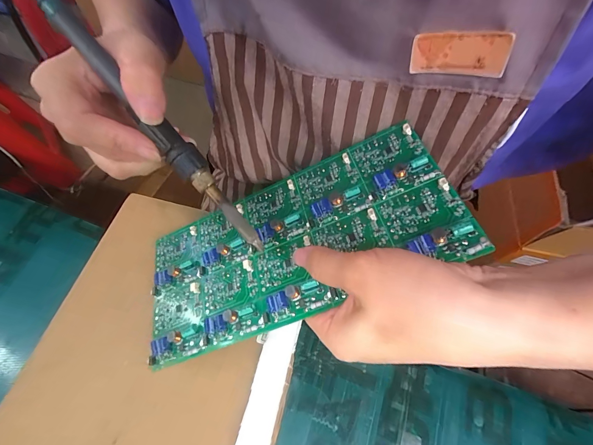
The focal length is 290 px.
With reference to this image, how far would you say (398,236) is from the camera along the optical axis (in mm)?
174

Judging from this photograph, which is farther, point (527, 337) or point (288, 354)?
point (288, 354)

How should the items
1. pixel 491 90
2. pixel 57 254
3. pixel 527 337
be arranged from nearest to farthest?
pixel 527 337 < pixel 491 90 < pixel 57 254

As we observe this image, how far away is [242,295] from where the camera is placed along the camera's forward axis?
0.650ft

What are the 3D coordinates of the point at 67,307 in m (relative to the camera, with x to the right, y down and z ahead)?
(-0.187, 0.069, 0.235)

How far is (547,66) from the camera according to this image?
150mm

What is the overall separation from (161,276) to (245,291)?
0.08 metres

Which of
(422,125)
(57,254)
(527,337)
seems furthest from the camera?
(57,254)

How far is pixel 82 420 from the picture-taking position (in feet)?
0.67

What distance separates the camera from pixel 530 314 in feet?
0.36

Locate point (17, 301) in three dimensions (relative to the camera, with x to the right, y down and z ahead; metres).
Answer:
(-0.228, 0.065, 0.236)

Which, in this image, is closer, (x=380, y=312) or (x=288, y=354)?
(x=380, y=312)

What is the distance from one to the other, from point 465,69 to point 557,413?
0.808ft

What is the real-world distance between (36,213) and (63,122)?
0.19 metres

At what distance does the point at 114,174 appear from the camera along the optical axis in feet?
0.61

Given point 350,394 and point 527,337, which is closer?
point 527,337

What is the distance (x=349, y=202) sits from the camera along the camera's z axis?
0.20m

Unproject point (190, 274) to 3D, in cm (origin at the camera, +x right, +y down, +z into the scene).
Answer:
(-8.3, 4.0, 22.5)

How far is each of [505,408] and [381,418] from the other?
92 millimetres

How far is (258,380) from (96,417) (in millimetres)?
118

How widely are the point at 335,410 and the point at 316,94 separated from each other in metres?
0.23

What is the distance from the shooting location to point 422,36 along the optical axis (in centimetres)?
16.5

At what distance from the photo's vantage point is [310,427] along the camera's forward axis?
0.20m
